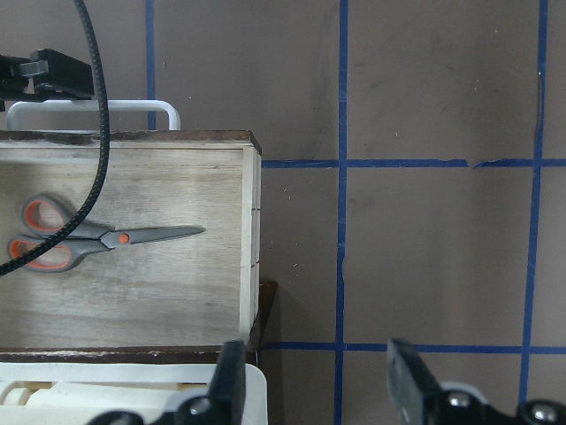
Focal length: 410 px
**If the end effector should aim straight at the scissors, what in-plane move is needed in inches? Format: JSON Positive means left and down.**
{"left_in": 10.4, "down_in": -1.1}

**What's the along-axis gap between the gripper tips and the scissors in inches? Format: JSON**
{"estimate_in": 10.6}

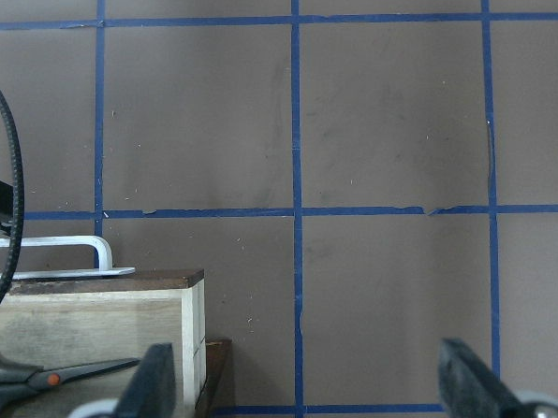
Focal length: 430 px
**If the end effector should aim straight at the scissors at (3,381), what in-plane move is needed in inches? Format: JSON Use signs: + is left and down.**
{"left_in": 9.0, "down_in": 4.4}

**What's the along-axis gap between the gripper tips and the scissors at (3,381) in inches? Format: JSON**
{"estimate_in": 6.9}

